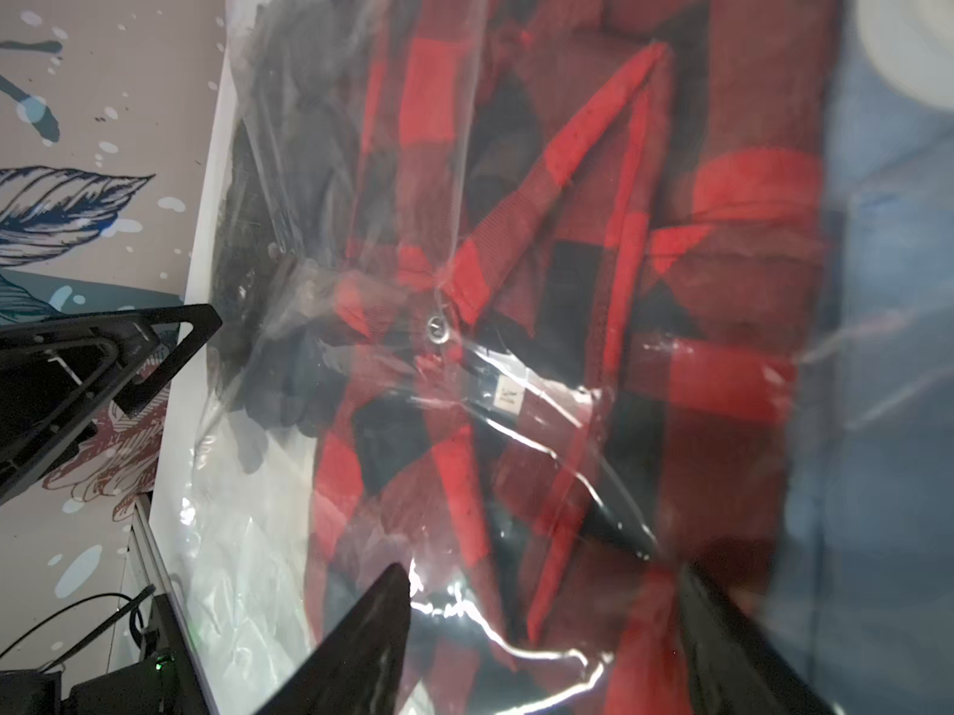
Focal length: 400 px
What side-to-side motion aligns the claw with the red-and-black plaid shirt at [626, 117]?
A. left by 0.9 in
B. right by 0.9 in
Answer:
B.
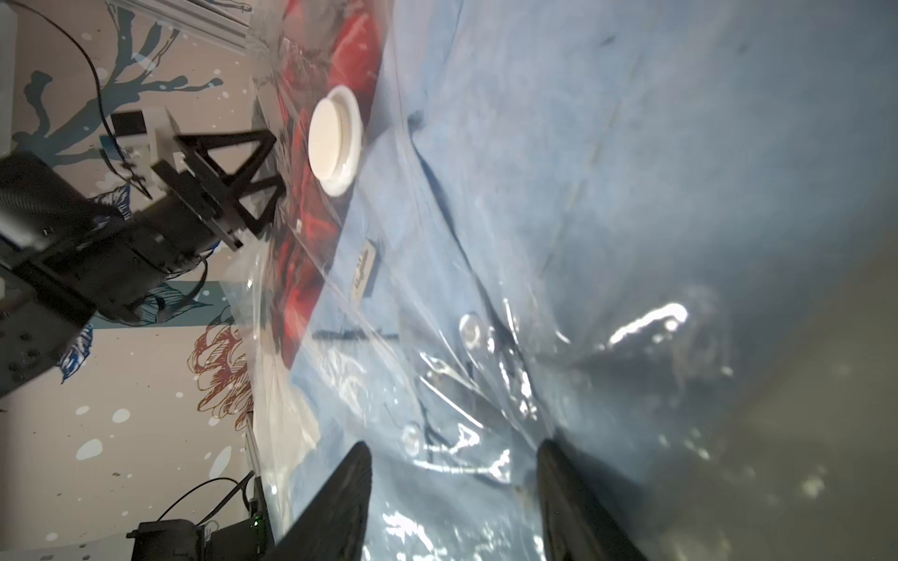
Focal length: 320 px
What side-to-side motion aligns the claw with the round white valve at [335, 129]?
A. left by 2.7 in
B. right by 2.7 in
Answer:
A.
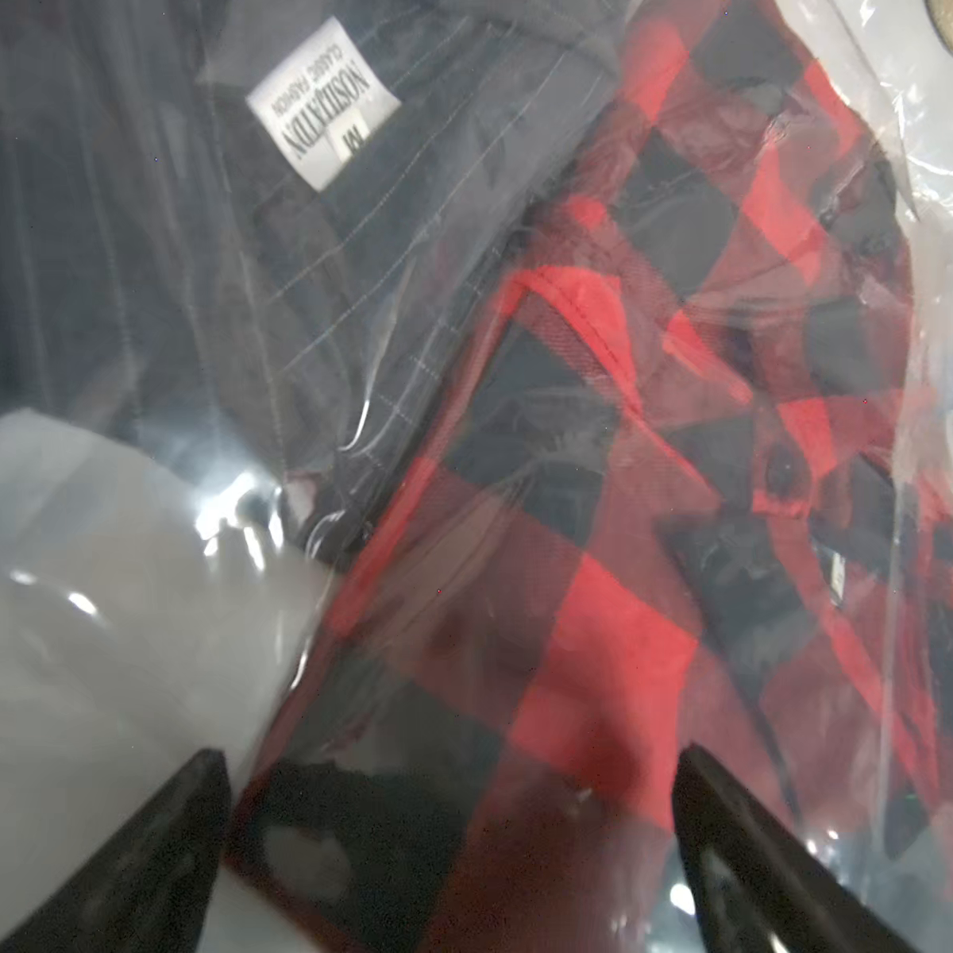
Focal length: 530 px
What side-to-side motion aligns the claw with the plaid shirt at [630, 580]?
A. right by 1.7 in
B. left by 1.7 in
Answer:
A.
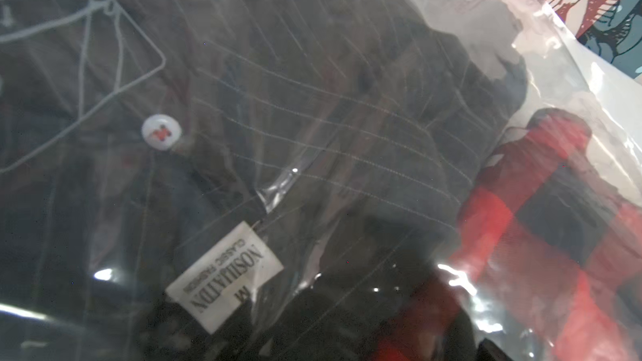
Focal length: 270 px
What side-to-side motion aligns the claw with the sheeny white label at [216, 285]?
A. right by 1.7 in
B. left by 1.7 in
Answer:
B.
